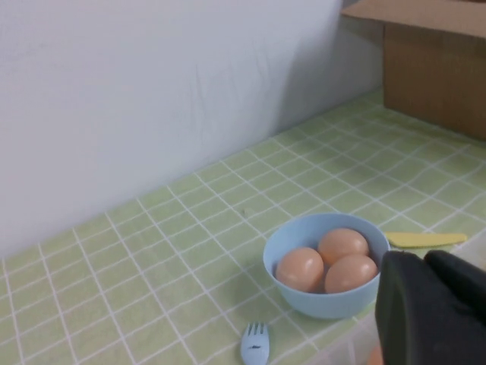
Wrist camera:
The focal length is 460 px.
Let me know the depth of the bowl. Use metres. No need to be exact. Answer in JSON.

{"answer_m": 0.51}

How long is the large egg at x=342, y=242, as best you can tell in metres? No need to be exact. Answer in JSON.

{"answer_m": 0.05}

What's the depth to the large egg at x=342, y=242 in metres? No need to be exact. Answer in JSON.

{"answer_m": 0.47}

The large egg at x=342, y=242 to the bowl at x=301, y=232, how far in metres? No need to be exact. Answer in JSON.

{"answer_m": 0.05}

